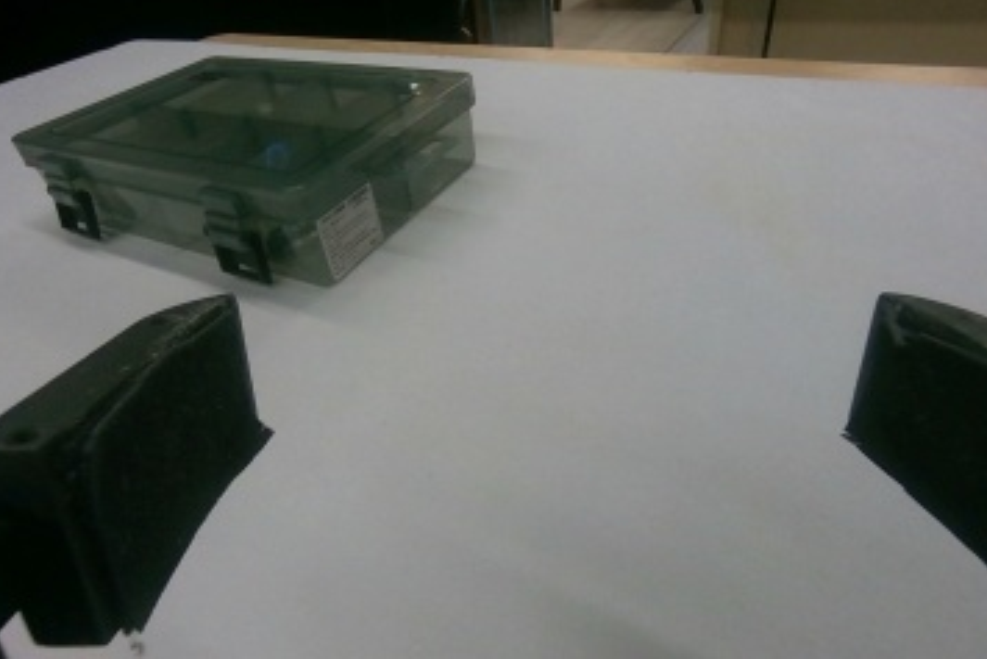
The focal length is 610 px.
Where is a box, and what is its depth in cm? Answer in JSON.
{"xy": [265, 162], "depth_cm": 25.6}
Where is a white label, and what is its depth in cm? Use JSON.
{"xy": [351, 234], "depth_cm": 25.8}
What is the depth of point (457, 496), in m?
0.170
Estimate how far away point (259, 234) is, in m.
0.248
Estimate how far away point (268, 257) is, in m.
0.257
